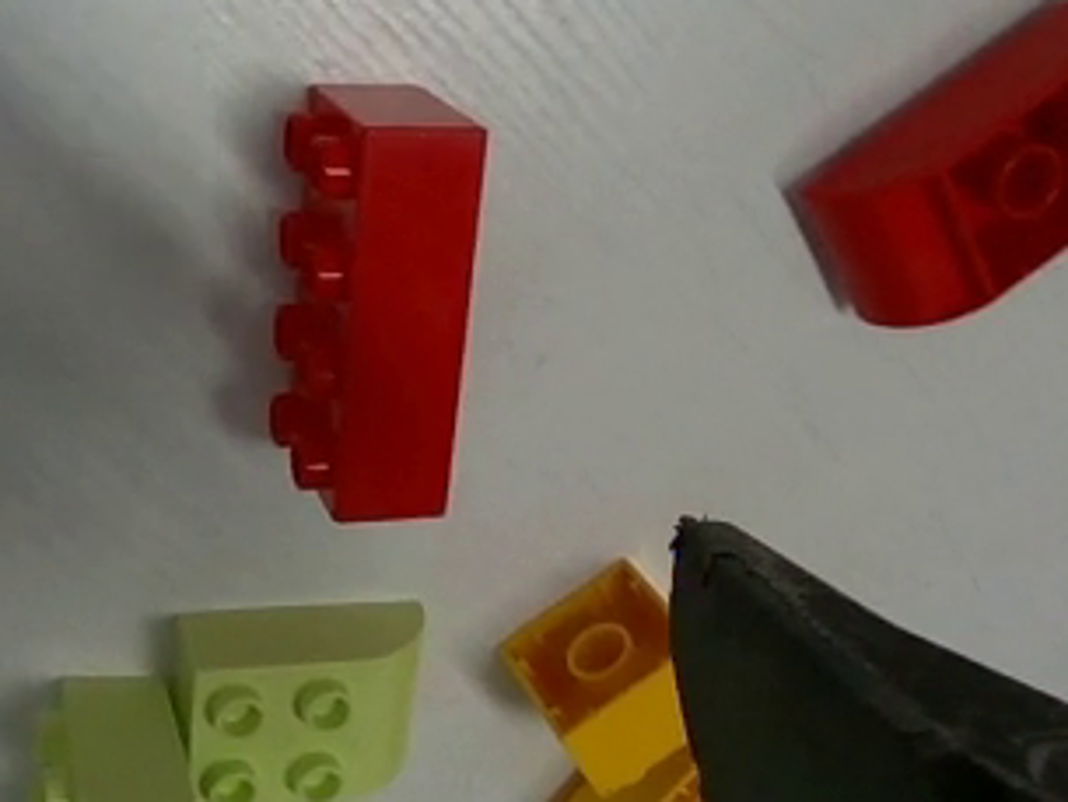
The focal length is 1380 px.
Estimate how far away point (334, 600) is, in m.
0.262
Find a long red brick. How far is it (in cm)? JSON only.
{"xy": [390, 295], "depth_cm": 20.4}
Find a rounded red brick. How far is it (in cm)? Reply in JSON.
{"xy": [982, 173], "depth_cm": 23.9}
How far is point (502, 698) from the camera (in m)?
0.282
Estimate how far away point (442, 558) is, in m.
0.264
